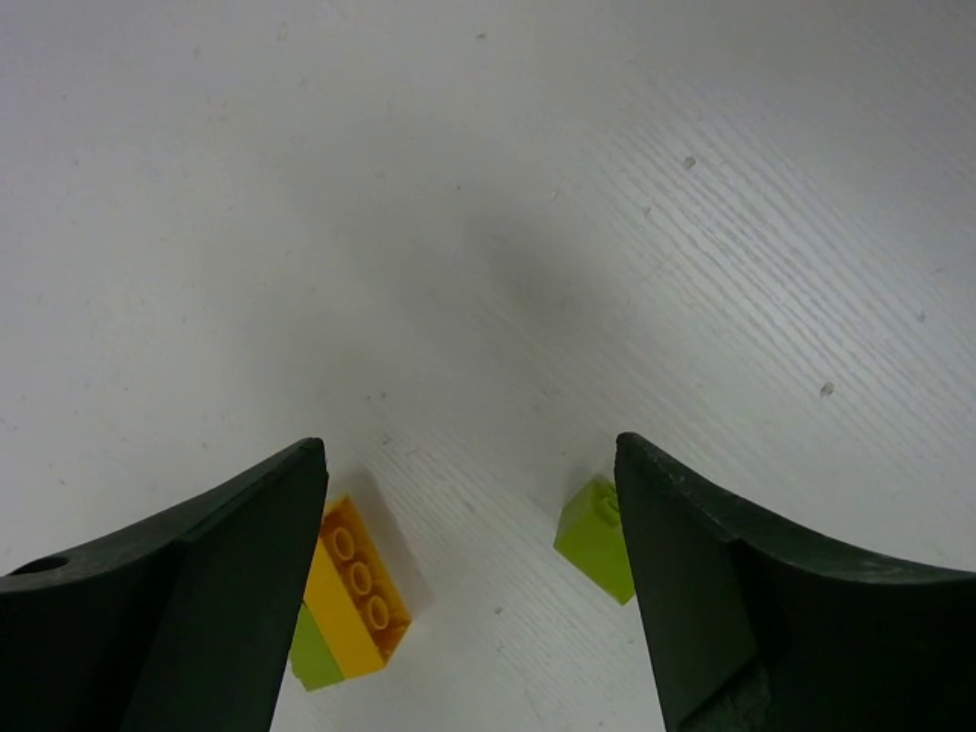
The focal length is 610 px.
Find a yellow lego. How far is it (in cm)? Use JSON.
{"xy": [357, 609], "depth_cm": 23.0}
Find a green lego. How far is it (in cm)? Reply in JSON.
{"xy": [590, 534], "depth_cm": 20.4}
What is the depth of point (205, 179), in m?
0.243
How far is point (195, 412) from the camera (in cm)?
26.4
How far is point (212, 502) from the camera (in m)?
0.100
